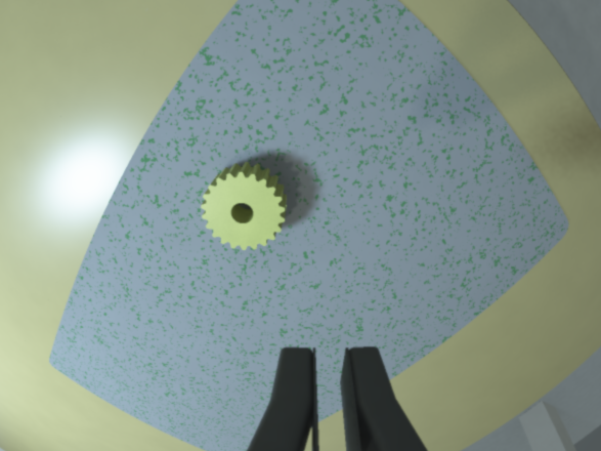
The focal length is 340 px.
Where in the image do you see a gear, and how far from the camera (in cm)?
(238, 217), 21.2 cm

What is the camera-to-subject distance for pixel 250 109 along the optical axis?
19.6 centimetres

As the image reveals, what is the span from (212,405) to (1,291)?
286 millimetres

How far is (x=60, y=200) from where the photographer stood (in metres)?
0.226

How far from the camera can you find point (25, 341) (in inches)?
12.48

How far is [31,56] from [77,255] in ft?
0.561

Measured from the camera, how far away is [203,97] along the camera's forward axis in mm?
192

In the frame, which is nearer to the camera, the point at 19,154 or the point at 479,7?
the point at 479,7

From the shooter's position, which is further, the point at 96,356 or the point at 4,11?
the point at 96,356

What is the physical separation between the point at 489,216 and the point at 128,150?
0.870 ft

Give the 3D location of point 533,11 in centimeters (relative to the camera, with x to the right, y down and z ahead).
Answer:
(77.6, -70.7, 76.8)

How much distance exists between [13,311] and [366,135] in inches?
16.75

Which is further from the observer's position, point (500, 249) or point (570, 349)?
point (570, 349)

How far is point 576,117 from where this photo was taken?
0.611 feet

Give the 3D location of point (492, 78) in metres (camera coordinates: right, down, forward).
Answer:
(0.126, -0.096, 0.181)

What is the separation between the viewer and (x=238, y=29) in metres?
0.173

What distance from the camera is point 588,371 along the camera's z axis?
65.05 inches

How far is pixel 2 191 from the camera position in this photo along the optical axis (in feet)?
0.727
